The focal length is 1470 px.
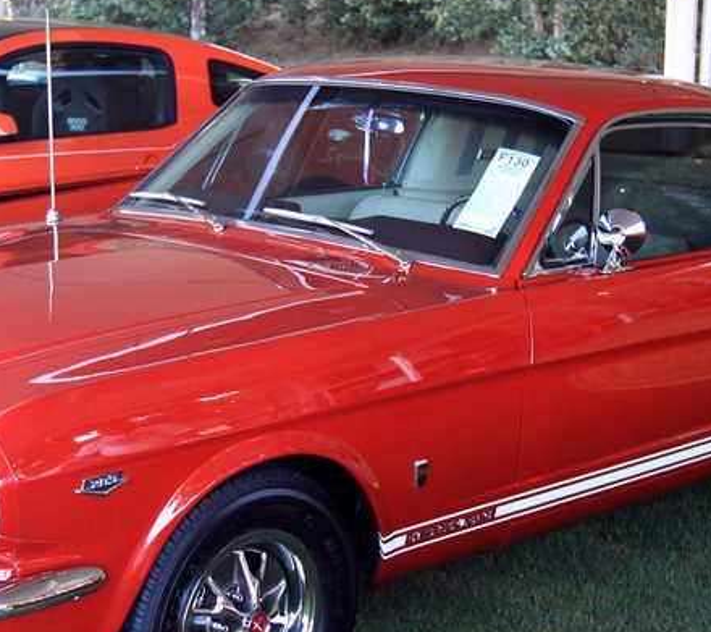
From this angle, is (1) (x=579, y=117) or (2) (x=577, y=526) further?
(2) (x=577, y=526)

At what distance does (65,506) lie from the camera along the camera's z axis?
3075 mm

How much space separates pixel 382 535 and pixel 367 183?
129 centimetres

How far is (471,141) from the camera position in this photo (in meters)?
4.45

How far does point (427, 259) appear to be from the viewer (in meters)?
4.21

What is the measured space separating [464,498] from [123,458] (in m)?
1.13

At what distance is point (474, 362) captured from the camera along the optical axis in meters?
3.83

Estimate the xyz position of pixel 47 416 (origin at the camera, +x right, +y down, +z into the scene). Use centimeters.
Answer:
(-65, 21, 307)

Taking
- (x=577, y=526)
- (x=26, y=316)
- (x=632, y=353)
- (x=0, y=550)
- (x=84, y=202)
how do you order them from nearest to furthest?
(x=0, y=550), (x=26, y=316), (x=632, y=353), (x=577, y=526), (x=84, y=202)

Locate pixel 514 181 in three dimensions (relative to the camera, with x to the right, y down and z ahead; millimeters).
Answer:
(465, -392, 4299)

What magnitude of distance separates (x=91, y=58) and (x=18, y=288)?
11.7 feet

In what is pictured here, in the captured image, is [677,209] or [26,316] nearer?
[26,316]

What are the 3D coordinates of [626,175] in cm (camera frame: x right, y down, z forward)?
(83, -43, 451)

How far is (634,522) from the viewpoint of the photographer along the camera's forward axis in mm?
5214

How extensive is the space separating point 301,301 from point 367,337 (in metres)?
0.25

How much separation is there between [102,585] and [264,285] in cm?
107

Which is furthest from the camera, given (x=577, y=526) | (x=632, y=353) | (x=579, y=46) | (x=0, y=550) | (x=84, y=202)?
(x=579, y=46)

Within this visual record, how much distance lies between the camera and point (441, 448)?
3808mm

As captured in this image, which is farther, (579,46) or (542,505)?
(579,46)

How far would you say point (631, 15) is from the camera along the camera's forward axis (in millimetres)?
18620

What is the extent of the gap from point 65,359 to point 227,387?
1.21 feet

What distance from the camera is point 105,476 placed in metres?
3.12

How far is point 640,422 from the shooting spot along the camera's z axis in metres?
4.36
